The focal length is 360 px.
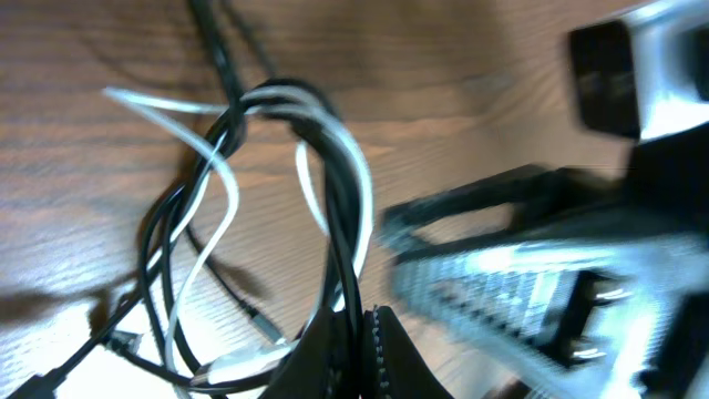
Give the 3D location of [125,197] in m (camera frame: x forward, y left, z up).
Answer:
(0.182, 0.118, 0.001)

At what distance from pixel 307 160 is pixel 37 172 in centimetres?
14.0

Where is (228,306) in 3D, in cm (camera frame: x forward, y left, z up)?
(22.5, 8.1, -6.7)

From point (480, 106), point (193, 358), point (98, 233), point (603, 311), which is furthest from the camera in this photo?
point (480, 106)

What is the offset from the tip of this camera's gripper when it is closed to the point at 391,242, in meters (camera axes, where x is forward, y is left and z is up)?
(0.062, -0.016, 0.015)

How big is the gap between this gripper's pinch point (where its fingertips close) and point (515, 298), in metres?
0.050

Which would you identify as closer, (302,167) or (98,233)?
(98,233)

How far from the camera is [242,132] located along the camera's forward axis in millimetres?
209

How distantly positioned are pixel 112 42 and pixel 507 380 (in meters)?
0.575

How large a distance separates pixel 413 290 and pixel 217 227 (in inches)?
5.68

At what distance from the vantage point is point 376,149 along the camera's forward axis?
285mm

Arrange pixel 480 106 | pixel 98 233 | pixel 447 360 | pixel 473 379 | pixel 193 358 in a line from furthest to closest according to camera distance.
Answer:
pixel 473 379
pixel 447 360
pixel 480 106
pixel 193 358
pixel 98 233

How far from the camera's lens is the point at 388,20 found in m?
0.274

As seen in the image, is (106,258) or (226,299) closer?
(106,258)

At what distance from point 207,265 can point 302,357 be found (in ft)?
0.544

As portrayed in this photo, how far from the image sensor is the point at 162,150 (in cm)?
18.9

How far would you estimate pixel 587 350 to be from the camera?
0.342 ft

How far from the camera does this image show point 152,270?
0.635ft

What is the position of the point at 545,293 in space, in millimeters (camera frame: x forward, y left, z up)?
(105, -55, -27)

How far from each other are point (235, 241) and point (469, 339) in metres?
0.157

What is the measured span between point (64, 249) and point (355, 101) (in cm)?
19.3

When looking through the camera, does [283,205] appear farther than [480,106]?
No

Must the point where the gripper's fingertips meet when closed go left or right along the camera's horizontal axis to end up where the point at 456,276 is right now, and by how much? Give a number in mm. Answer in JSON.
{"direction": "right", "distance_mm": 31}

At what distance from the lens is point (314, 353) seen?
0.069 m

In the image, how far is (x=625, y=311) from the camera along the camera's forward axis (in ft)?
0.322

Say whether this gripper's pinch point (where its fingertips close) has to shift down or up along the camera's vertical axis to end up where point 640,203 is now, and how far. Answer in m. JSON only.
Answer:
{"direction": "up", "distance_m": 0.033}

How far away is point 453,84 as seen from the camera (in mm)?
335
